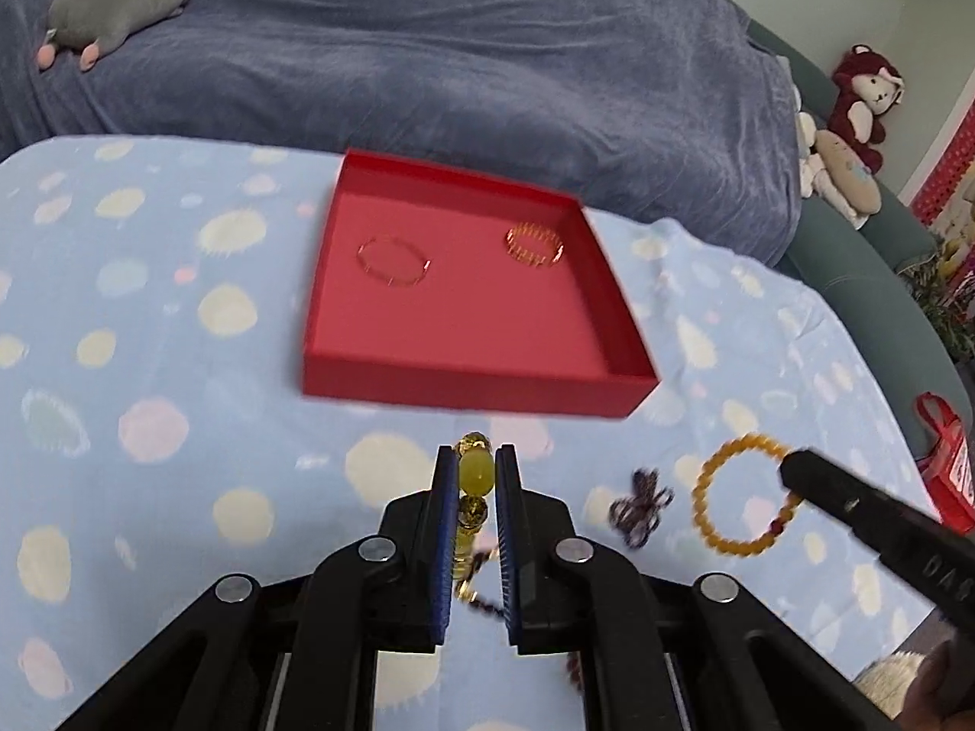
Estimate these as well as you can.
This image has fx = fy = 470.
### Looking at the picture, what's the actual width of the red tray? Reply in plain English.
That'd be about 0.255 m.

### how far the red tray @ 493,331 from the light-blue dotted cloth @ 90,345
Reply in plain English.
About 0.312 m apart.

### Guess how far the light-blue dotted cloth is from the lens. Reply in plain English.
Roughly 0.249 m.

